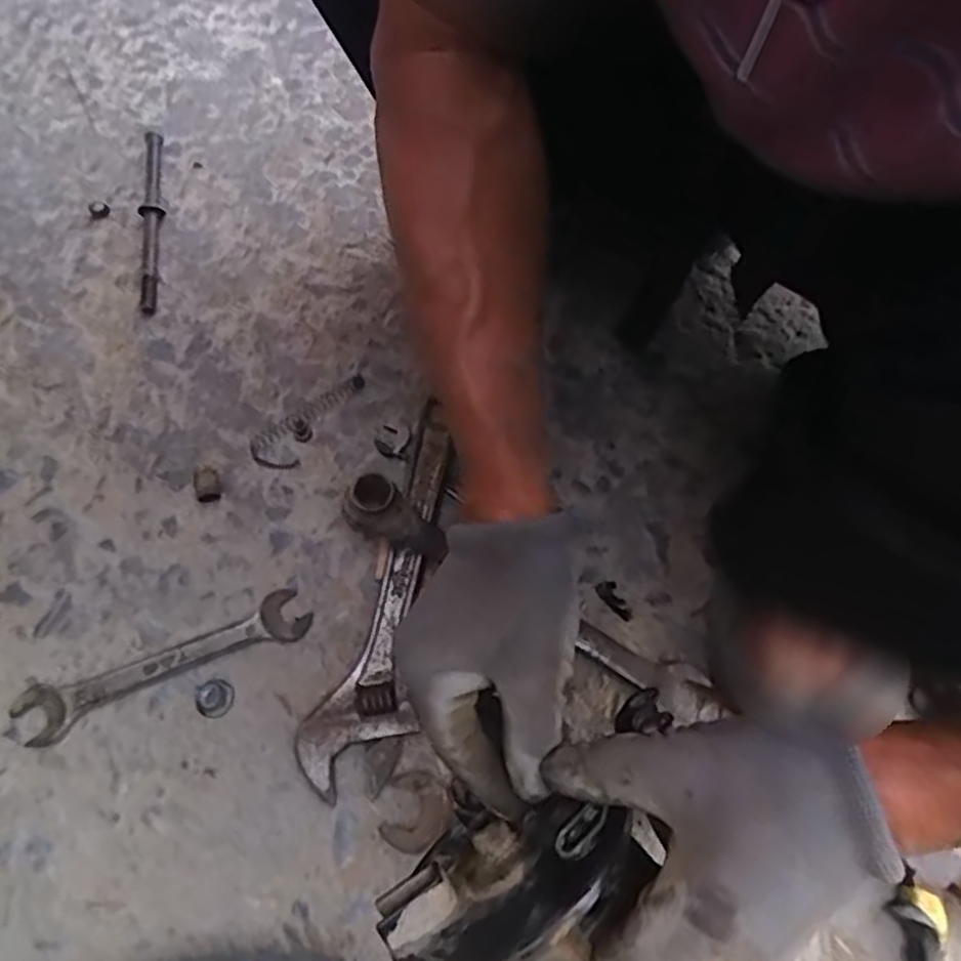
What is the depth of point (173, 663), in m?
0.466
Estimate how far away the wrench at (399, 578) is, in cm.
49.3
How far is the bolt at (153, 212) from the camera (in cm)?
64.0
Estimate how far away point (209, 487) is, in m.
0.520
